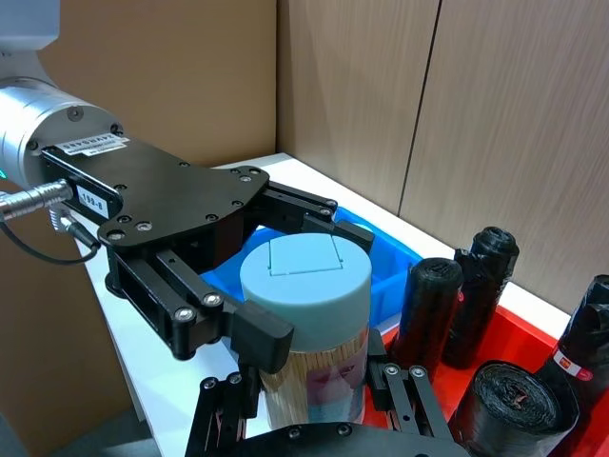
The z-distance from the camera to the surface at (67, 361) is 84.5 cm.
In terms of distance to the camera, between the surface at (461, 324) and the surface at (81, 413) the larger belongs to the surface at (81, 413).
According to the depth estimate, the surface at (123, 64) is 66.7 cm from the camera.
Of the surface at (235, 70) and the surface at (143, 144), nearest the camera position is the surface at (143, 144).
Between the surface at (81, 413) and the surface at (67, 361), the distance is 19.6 cm.
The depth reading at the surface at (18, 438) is 92.7 cm.
